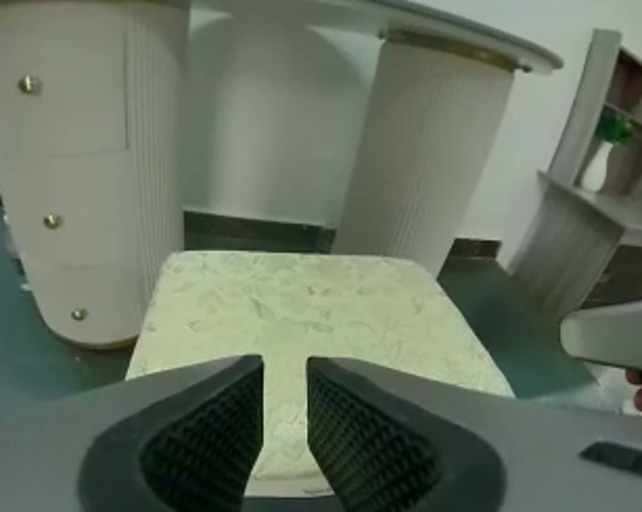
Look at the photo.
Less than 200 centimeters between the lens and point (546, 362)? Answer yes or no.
yes
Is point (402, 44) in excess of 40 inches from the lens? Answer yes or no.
no
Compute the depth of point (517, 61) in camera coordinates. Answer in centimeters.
Somewhere near 44.3 centimeters.
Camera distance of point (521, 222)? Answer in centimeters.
127.8 centimeters.
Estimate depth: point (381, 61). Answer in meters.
Around 0.539 meters.
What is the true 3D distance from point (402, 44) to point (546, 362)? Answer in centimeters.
103.5 centimeters
